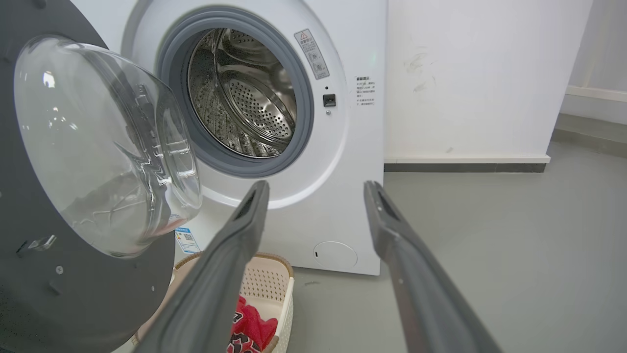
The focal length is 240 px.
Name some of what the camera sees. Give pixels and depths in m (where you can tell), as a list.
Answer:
- clear glass bowl [97, 146]
- machine [343, 146]: 0.459 m

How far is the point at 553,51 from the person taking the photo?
763mm

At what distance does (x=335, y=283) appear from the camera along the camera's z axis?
2.173 ft

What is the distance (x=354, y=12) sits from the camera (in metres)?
0.347

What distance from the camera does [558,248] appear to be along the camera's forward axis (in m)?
0.651

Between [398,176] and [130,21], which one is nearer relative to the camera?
[130,21]

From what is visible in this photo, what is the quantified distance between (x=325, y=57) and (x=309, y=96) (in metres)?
0.073

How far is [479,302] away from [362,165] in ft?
1.487

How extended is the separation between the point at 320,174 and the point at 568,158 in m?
1.233

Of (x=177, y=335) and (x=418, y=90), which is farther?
(x=418, y=90)

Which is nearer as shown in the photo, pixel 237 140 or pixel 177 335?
pixel 177 335

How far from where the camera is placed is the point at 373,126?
42.7 cm

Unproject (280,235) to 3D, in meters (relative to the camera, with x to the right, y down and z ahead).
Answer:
(-0.079, 0.158, 0.625)

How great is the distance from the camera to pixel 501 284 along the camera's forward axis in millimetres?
594

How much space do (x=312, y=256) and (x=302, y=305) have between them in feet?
0.410

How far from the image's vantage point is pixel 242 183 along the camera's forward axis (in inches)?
23.09

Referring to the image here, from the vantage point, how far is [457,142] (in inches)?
38.84

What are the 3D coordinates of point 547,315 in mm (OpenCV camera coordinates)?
(533, 318, 510)
